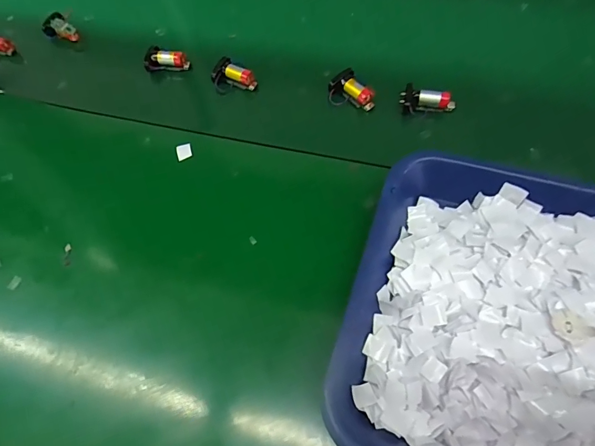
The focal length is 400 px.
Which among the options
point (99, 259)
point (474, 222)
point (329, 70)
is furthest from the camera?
point (99, 259)

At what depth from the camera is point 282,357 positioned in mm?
771

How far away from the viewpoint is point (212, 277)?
794 mm

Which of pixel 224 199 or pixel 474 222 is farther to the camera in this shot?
pixel 224 199

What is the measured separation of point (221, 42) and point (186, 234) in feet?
1.305

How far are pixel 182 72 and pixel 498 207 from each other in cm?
38.5

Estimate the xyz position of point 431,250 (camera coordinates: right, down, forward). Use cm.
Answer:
(10.9, 2.3, 32.7)

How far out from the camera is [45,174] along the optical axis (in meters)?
0.675

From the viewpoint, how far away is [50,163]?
678mm

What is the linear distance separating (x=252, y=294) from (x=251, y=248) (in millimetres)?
90

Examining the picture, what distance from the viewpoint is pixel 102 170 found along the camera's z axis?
0.723 m

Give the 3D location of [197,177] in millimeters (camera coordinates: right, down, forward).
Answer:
(-194, -89, 781)

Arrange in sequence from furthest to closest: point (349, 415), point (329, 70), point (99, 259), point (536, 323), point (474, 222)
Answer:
point (99, 259)
point (329, 70)
point (474, 222)
point (536, 323)
point (349, 415)

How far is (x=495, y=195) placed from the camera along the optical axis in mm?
344

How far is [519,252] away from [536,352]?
0.077 meters

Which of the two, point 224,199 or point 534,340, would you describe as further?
point 224,199

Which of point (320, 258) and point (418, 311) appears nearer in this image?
point (418, 311)

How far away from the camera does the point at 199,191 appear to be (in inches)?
30.92

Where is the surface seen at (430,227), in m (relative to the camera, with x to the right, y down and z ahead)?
(0.115, 0.004, 0.348)

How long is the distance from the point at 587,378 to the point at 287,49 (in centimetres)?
43.3

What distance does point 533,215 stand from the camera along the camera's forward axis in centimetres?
33.3

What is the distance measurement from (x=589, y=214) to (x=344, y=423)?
0.849ft

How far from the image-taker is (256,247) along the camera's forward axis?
2.614 feet
